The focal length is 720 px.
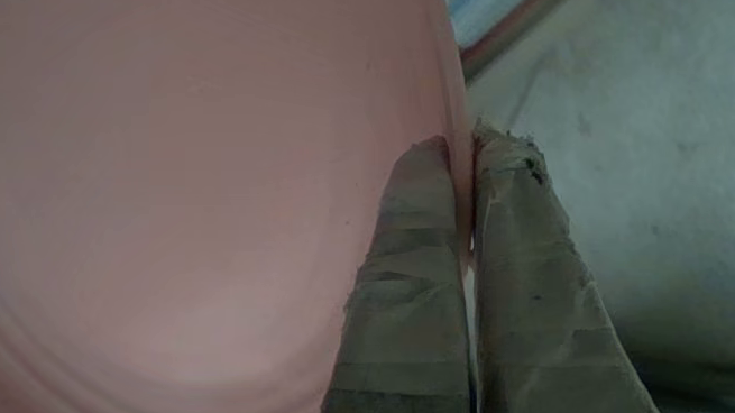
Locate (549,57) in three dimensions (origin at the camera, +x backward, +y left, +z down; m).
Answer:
(-0.665, -0.172, -0.140)

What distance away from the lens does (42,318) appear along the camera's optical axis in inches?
7.93

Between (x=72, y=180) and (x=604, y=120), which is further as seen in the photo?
(x=604, y=120)

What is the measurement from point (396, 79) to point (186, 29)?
0.058m

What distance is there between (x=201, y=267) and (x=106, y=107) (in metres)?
0.049

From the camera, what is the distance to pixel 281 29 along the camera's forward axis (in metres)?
0.166

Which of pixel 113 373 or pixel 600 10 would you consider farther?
pixel 600 10

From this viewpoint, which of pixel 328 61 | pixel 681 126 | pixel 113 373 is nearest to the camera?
pixel 328 61

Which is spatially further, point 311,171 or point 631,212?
point 631,212

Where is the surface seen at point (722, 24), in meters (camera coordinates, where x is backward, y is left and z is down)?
(-0.586, -0.300, -0.154)

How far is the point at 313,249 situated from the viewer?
179 millimetres

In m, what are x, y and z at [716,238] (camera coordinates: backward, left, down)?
(-0.636, -0.318, 0.029)

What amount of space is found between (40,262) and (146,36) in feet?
0.230

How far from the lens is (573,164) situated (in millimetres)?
681

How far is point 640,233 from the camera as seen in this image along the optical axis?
2.193 feet

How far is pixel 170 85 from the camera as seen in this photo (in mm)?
185

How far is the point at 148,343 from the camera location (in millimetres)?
198

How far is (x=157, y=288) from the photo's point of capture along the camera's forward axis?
198 mm

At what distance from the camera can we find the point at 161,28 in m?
0.180

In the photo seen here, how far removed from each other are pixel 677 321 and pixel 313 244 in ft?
1.951

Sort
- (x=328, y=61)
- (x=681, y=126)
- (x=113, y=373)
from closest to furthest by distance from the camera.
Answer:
(x=328, y=61)
(x=113, y=373)
(x=681, y=126)

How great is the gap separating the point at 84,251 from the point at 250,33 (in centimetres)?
7.9
